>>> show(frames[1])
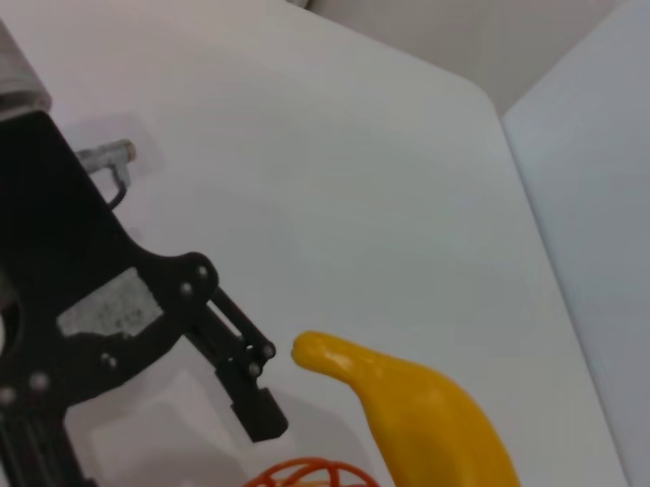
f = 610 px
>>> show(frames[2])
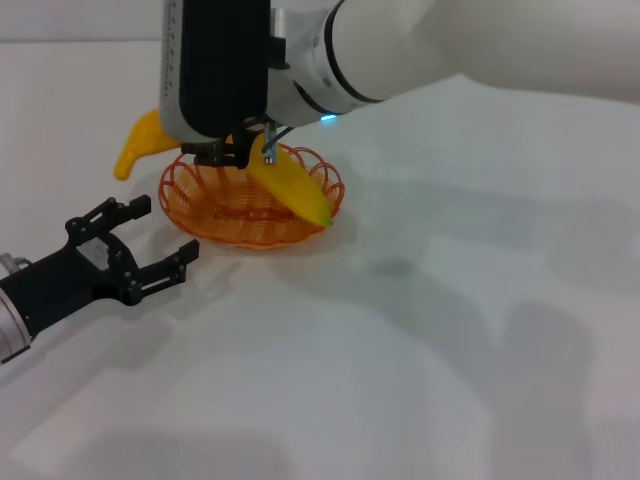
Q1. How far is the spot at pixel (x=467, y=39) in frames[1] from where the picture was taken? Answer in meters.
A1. 0.807 m

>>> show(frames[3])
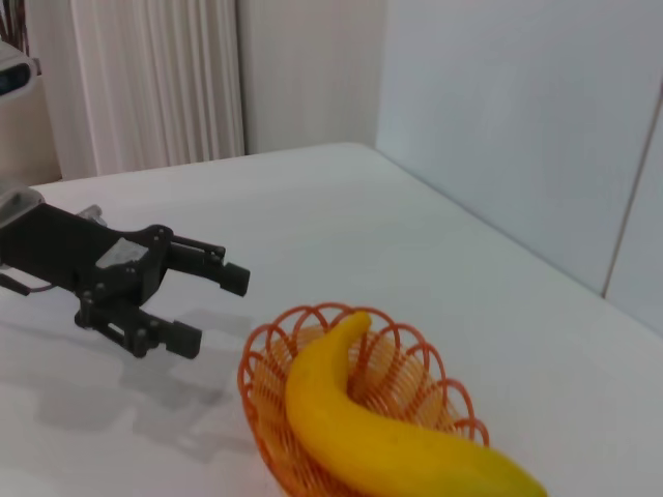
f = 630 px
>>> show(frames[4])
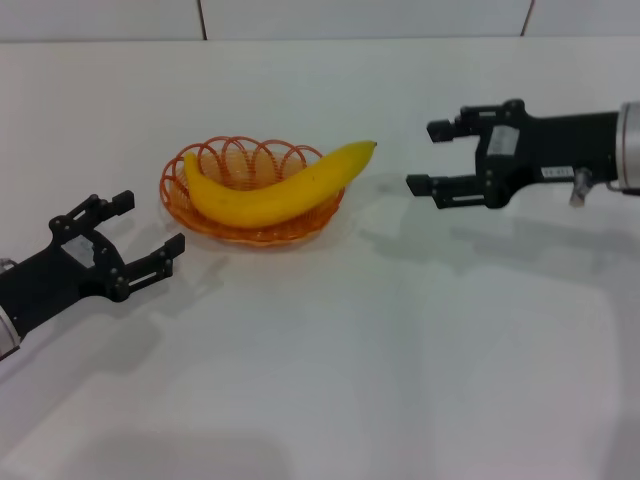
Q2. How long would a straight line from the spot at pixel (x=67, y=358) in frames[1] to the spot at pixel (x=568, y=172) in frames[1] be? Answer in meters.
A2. 0.462 m

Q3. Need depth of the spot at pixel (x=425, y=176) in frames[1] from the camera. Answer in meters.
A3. 0.490 m

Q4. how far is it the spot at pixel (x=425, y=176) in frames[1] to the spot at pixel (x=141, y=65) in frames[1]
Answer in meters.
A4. 0.225 m

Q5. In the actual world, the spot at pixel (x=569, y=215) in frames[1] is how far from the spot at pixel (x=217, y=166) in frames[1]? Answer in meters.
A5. 0.305 m

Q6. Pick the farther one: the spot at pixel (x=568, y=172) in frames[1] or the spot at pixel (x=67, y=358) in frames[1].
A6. The spot at pixel (x=568, y=172) in frames[1]

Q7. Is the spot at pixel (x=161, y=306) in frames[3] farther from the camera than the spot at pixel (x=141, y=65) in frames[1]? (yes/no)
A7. Yes

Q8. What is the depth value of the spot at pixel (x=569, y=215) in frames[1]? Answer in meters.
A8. 0.522 m

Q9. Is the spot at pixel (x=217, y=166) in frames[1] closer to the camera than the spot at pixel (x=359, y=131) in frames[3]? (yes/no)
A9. Yes

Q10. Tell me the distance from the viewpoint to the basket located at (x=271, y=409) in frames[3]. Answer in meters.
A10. 0.367 m

